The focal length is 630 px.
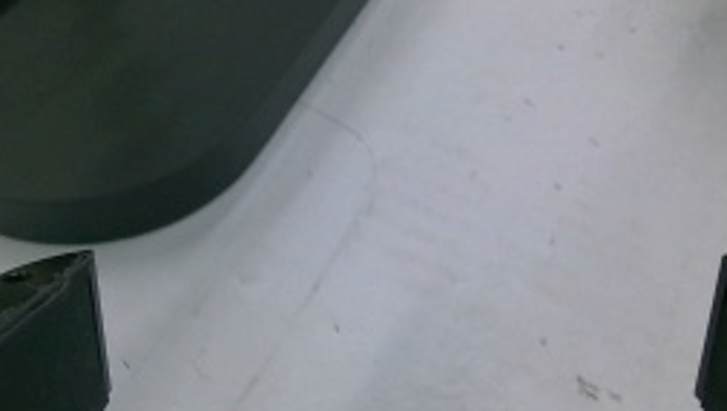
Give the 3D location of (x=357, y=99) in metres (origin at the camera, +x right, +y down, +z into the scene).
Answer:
(-0.003, -0.045, 0.272)

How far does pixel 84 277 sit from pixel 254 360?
127mm

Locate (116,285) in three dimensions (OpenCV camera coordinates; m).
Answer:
(-0.086, 0.028, 0.213)

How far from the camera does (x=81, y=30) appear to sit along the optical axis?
0.891 ft

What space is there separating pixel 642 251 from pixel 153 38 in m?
0.223

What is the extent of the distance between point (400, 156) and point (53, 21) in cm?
16.3

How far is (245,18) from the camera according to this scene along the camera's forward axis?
0.944ft

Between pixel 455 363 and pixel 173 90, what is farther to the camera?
pixel 173 90

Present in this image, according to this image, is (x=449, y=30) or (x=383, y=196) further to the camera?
(x=449, y=30)

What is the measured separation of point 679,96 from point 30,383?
11.93 inches

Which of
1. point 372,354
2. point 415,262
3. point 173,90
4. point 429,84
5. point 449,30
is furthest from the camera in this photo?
point 449,30

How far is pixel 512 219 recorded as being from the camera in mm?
249

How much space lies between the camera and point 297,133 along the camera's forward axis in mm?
258

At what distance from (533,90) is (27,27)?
224 mm

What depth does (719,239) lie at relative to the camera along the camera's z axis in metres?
0.257

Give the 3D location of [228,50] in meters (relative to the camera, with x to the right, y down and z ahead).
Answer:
(-0.059, -0.068, 0.276)

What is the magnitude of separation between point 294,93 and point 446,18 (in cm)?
9.4

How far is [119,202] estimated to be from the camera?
20.3 centimetres

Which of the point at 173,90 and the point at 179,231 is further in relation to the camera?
the point at 173,90

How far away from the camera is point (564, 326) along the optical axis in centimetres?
22.7

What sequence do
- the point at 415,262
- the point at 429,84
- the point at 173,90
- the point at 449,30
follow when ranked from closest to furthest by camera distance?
1. the point at 415,262
2. the point at 173,90
3. the point at 429,84
4. the point at 449,30

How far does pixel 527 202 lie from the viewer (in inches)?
10.02

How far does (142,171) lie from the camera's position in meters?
0.237
